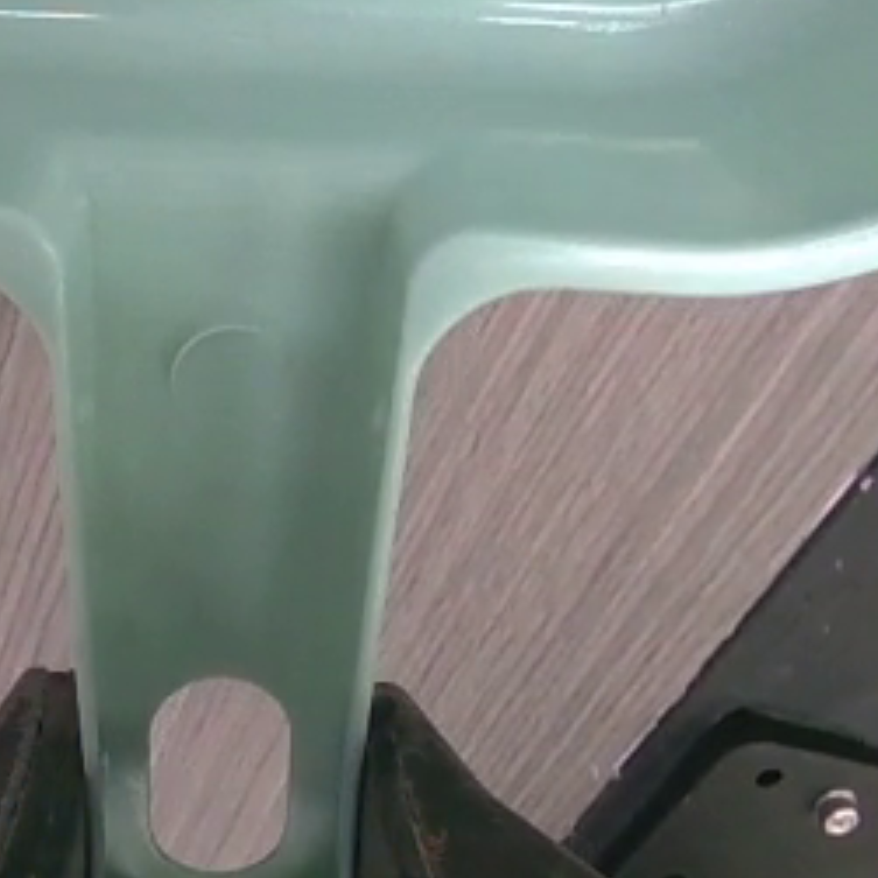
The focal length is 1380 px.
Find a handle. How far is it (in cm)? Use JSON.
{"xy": [232, 390], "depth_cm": 10.3}
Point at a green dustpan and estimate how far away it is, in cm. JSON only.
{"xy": [278, 29], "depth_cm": 11.2}
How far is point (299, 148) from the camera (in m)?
0.097
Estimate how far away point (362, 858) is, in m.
0.109
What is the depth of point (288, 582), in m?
0.112
